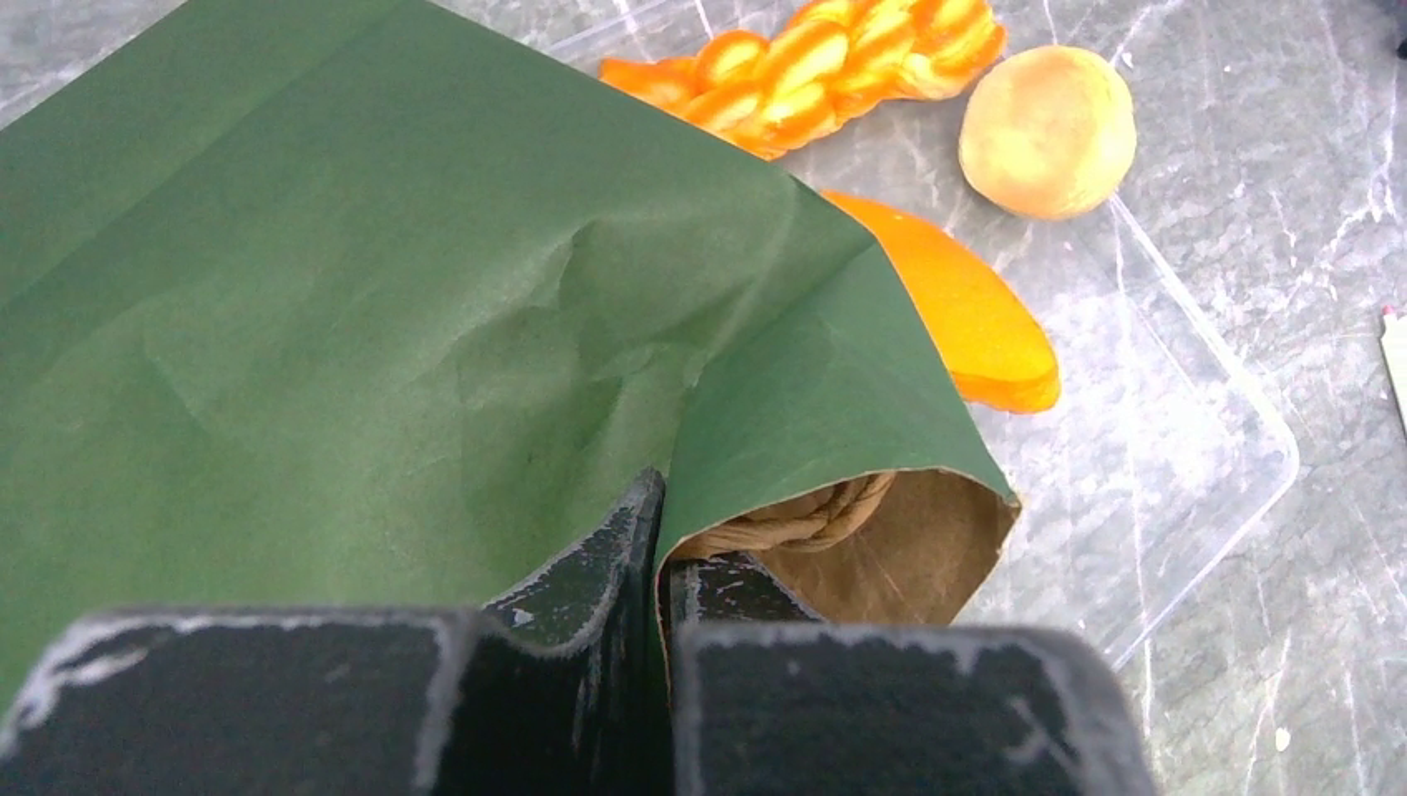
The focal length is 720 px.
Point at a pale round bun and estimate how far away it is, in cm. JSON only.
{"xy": [1047, 140], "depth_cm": 33.4}
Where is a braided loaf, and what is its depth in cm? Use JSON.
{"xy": [856, 53], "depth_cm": 34.4}
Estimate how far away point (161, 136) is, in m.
0.259
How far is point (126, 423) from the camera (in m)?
0.233
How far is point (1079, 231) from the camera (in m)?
0.394
